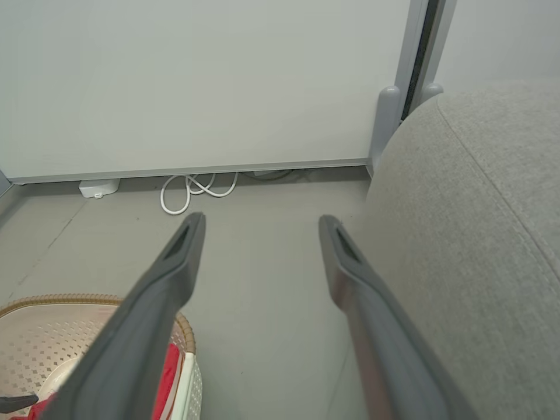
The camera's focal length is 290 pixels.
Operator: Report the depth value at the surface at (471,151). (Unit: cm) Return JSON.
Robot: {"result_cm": 22.5}
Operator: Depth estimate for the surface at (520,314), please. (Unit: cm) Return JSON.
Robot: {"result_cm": 14.5}
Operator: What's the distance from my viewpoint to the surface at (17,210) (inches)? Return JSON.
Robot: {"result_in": 27.8}
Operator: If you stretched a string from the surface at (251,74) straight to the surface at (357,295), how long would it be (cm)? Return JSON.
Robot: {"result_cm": 53.9}
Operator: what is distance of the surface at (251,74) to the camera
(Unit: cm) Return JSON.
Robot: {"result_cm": 53.0}
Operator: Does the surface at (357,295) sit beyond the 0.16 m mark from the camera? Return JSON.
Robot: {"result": false}
